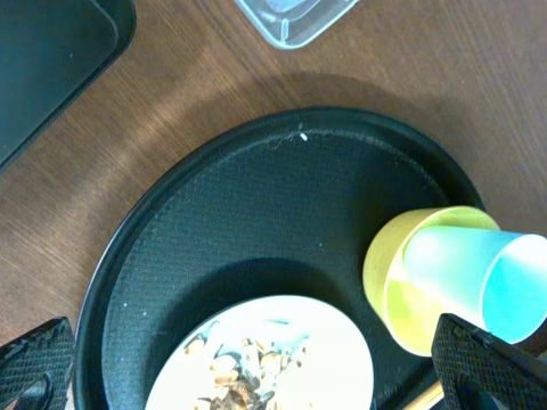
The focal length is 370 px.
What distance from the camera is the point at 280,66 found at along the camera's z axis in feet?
0.872

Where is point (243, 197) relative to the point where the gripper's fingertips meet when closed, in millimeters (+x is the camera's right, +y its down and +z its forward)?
(-17, -39, 174)

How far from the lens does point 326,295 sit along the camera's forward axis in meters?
0.309

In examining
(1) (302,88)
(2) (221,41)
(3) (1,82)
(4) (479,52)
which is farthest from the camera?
(4) (479,52)

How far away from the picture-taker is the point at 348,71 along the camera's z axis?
0.286 m

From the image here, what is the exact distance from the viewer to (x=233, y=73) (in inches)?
10.00

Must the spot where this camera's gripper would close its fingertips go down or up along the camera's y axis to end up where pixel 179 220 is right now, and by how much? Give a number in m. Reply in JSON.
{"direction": "up", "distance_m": 0.023}

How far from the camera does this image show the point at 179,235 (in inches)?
10.11

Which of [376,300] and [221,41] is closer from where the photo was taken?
[221,41]

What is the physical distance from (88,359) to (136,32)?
0.715 feet

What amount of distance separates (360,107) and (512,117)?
168mm

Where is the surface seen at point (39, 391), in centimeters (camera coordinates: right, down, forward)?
(-5.2, 4.2, 8.0)

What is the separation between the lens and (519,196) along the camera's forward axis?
0.376 m

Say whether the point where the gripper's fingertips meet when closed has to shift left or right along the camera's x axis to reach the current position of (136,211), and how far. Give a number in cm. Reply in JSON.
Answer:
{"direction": "left", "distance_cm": 8.4}

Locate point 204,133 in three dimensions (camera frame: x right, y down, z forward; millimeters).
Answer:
(-48, -49, 253)

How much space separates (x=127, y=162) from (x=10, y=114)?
7.0 centimetres

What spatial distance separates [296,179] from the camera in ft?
0.924

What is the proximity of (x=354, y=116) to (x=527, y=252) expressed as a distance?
154 mm

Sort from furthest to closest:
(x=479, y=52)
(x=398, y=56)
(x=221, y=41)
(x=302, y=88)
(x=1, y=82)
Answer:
(x=479, y=52) → (x=398, y=56) → (x=302, y=88) → (x=221, y=41) → (x=1, y=82)

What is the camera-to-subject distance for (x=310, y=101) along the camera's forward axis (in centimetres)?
27.8

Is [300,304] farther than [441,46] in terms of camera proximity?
No

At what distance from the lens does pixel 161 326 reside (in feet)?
0.863

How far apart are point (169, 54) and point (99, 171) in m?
0.088

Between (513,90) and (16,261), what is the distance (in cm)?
42.9

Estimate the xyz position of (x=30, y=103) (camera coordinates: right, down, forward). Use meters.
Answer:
(-0.143, -0.060, 0.210)

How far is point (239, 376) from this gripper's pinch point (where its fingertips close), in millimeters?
210
